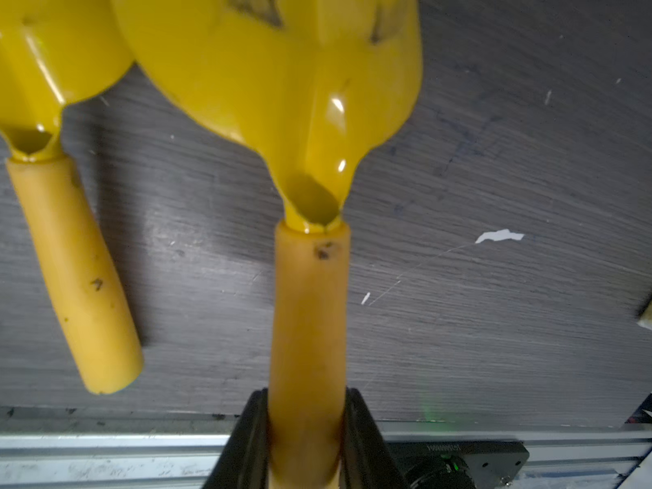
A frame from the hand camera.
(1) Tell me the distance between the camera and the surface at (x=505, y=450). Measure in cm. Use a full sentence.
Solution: The range from the camera to the surface at (x=505, y=450) is 25.3 centimeters.
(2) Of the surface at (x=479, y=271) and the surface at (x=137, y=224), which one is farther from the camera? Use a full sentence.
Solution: For the surface at (x=137, y=224) versus the surface at (x=479, y=271), the deeper object is the surface at (x=479, y=271).
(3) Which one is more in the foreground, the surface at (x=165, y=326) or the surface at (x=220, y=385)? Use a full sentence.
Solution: Between the surface at (x=165, y=326) and the surface at (x=220, y=385), the lens is nearest to the surface at (x=165, y=326).
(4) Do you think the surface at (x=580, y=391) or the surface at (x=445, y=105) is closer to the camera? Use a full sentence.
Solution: The surface at (x=580, y=391) and the surface at (x=445, y=105) differ in depth, and the closer of them is the surface at (x=445, y=105).
